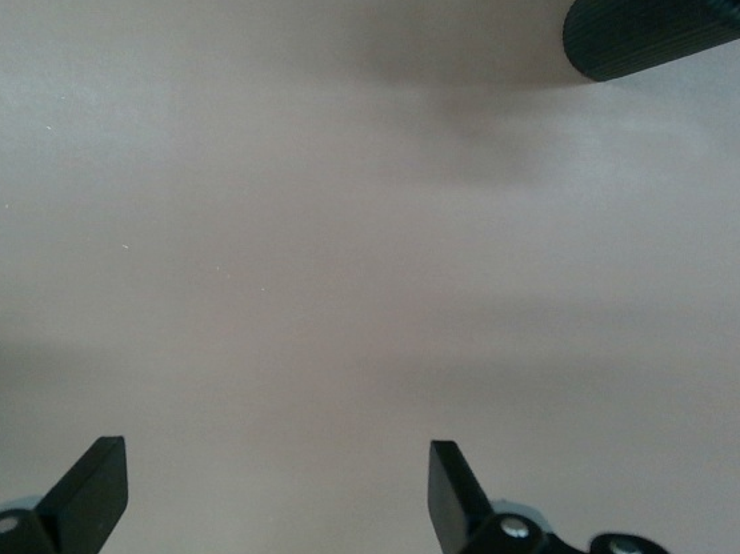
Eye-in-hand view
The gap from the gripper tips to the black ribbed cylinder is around 42 centimetres.
